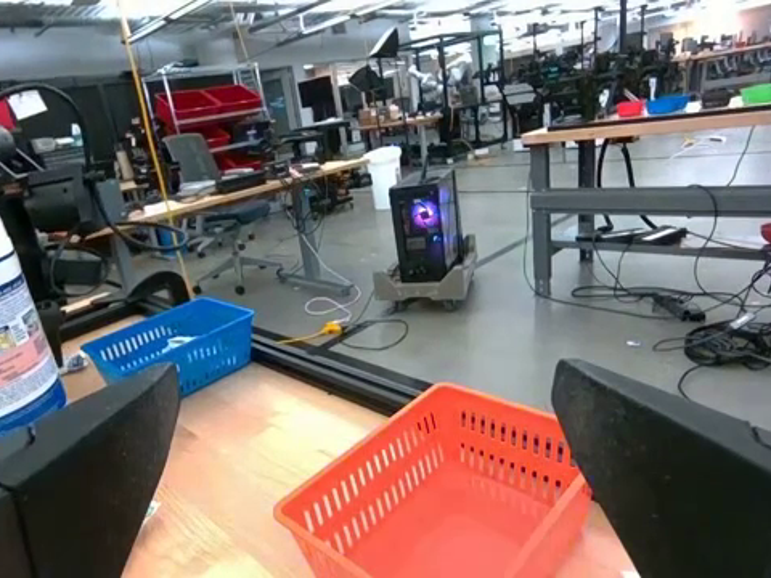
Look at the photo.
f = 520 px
The lateral move that lines the hand up with the orange tray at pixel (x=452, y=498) is 0.076 metres to the right.
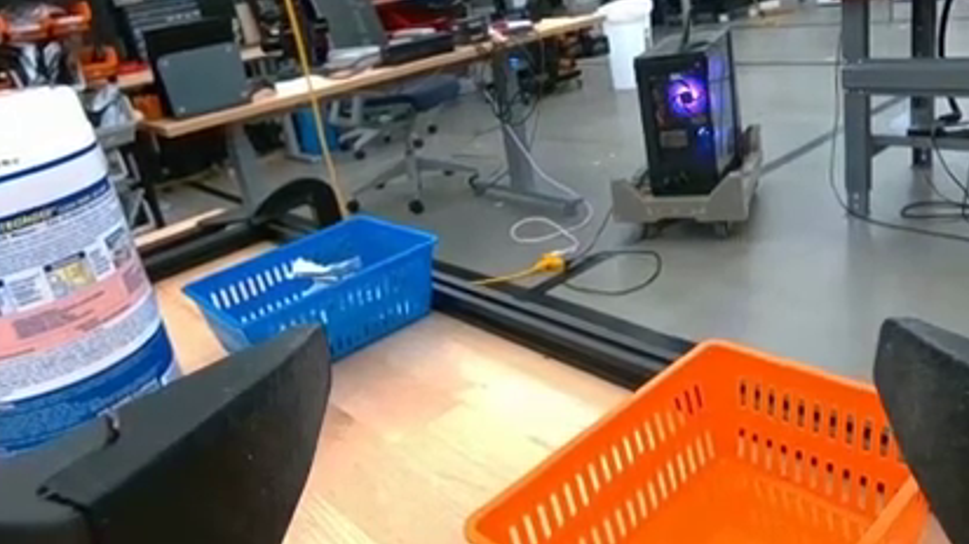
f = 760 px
The lateral move that lines the hand up with the orange tray at pixel (x=719, y=519) is 0.070 metres to the right.
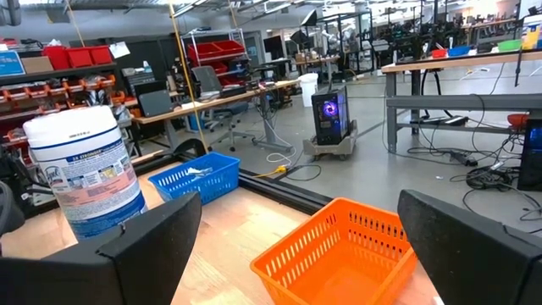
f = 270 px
The lateral move that lines the hand up with the blue label at pixel (x=87, y=228) is 0.231 metres to the left.
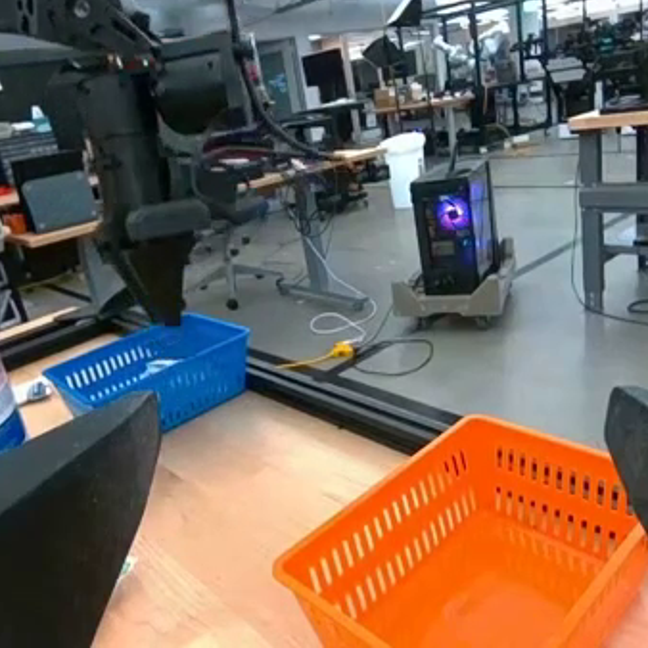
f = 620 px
The lateral move that lines the hand up with the orange tray at pixel (x=486, y=555) is 0.076 metres to the right.
